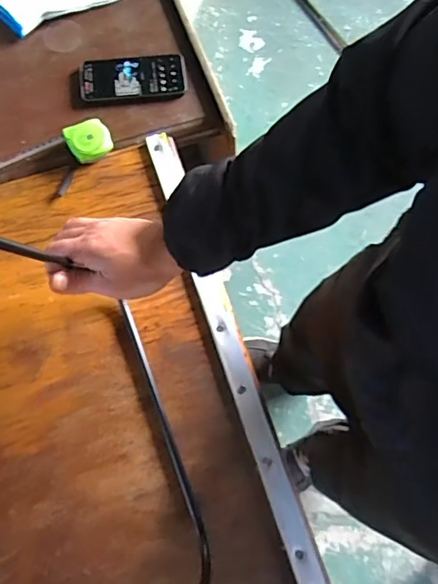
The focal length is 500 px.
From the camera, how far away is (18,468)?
24.20 inches

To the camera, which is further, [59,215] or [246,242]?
[59,215]

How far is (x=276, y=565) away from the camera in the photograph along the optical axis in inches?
24.76

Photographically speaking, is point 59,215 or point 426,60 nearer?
point 426,60

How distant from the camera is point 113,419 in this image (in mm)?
636

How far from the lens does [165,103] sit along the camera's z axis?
0.707m

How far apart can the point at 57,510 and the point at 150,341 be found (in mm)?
211

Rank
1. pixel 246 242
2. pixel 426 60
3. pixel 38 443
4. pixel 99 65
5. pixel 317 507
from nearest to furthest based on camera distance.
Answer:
1. pixel 426 60
2. pixel 246 242
3. pixel 38 443
4. pixel 99 65
5. pixel 317 507

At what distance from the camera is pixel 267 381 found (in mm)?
1394

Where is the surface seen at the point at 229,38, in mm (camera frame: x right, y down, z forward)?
(38, -891, 1633)

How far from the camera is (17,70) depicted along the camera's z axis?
0.711 m

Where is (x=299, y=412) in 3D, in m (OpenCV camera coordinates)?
(0.198, 0.289, 1.414)

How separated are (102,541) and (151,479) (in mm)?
81

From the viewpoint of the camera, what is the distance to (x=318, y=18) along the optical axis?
1669 mm

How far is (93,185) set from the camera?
0.686m

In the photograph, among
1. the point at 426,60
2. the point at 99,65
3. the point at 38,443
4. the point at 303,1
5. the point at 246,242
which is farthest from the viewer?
the point at 303,1

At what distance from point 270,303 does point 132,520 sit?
0.902 meters

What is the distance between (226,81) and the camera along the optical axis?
5.198 ft

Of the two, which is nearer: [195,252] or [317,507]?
[195,252]

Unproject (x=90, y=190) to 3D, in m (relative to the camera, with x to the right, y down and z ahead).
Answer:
(-0.183, -0.147, 0.685)

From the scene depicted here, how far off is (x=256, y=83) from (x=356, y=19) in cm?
46.2

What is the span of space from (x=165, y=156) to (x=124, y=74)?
0.150 m

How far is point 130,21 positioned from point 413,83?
21.93 inches
